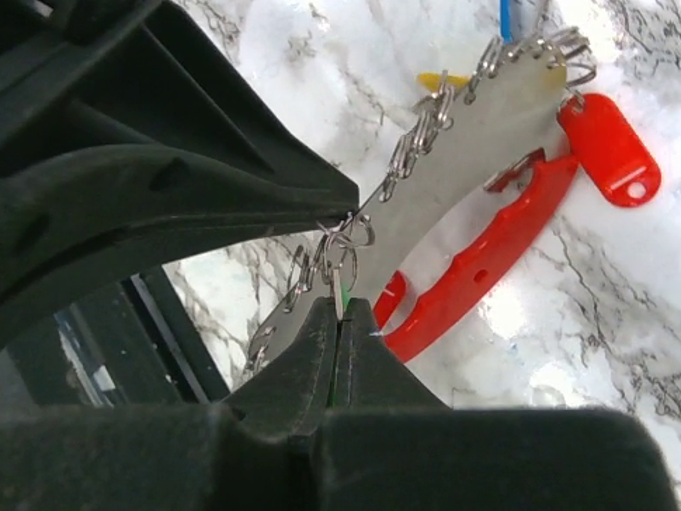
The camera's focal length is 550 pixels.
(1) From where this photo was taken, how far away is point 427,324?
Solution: 23.6cm
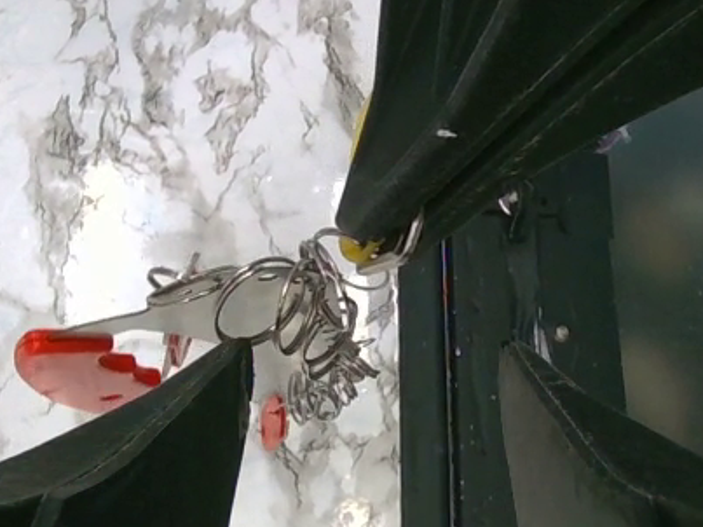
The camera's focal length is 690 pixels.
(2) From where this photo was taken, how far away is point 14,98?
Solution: 41.3cm
